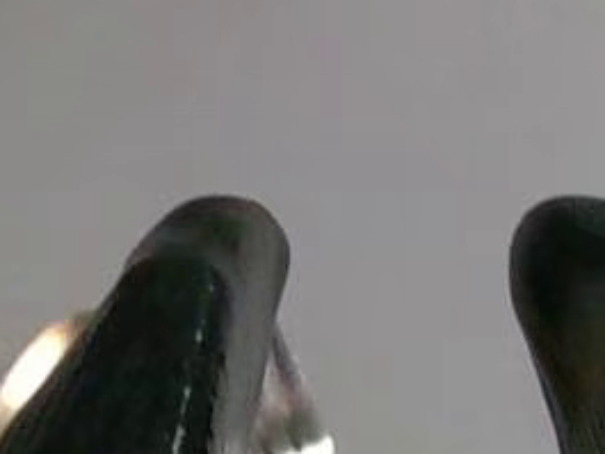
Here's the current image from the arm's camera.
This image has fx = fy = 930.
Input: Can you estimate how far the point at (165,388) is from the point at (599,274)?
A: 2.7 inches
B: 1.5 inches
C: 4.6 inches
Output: B
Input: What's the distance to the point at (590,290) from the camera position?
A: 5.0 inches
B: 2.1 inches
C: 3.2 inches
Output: C
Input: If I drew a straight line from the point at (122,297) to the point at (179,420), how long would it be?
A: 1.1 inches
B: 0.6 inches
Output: B
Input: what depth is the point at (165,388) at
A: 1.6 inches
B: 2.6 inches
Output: B
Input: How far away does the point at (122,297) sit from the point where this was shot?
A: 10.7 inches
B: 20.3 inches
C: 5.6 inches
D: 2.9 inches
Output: D
